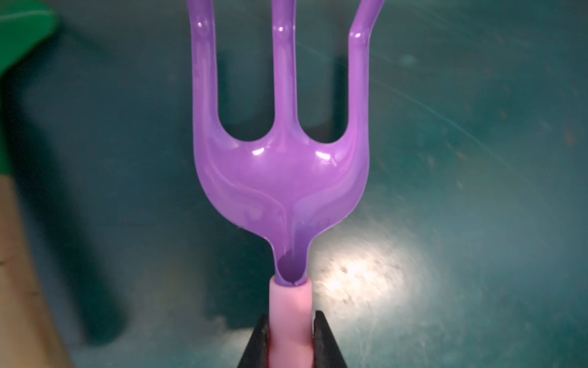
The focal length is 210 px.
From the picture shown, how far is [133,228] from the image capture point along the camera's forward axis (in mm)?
95

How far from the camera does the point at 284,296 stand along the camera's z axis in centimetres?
8.2

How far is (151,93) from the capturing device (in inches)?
3.50

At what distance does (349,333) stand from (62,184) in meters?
0.154

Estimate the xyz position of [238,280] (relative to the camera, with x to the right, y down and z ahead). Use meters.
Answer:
(-0.027, 0.041, 0.103)

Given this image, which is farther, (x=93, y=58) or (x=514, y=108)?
(x=514, y=108)

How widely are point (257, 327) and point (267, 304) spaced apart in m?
0.024

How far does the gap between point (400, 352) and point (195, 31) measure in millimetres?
183

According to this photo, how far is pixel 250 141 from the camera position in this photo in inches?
3.74

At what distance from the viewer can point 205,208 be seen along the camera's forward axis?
9.7 centimetres

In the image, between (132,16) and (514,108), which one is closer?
(132,16)

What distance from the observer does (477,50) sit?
0.329 ft

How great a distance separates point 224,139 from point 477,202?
13.4 cm

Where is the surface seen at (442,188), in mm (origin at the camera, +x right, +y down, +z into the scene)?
(79, -2, 107)

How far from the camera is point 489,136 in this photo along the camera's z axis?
10.6cm

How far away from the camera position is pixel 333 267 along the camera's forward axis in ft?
0.350

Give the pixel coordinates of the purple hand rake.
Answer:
(281, 178)
